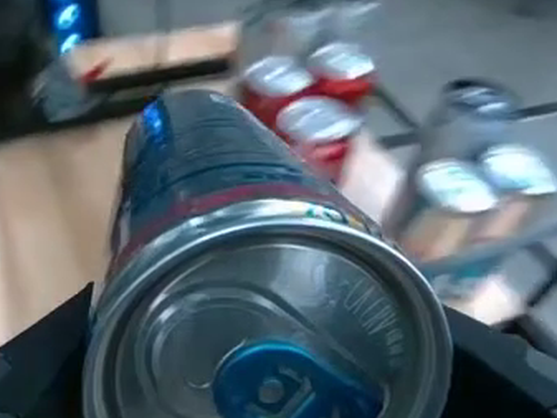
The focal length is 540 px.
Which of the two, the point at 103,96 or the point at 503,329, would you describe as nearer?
the point at 503,329

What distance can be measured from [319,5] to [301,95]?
0.11 meters

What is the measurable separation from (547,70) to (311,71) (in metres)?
2.59

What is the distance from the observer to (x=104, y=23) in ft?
7.89

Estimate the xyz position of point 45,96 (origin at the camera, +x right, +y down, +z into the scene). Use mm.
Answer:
(-281, -136, 618)

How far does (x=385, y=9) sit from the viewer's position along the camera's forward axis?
116.40 inches

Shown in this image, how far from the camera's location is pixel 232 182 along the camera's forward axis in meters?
0.08

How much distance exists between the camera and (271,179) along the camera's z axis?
0.272 feet

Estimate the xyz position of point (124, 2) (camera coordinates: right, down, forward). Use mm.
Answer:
(-761, -1022, 2590)

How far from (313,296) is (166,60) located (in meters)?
0.75

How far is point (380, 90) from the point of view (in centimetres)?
239.4

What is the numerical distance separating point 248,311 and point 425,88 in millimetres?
2524

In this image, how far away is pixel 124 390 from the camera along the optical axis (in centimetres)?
7.1

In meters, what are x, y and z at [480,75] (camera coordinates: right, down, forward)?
(0.906, -0.610, 2.600)

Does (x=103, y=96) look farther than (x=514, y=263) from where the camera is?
No

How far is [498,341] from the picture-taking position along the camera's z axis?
0.268ft

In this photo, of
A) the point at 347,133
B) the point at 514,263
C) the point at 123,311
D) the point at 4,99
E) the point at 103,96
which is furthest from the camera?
the point at 514,263

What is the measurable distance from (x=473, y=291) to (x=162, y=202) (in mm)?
448

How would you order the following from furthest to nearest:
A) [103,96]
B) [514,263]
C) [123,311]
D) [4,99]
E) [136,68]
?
[514,263] > [136,68] > [103,96] > [4,99] > [123,311]

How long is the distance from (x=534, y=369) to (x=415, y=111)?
234.0 cm

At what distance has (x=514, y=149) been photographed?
43.1 centimetres

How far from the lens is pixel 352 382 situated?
77 millimetres

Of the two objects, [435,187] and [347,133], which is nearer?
[435,187]
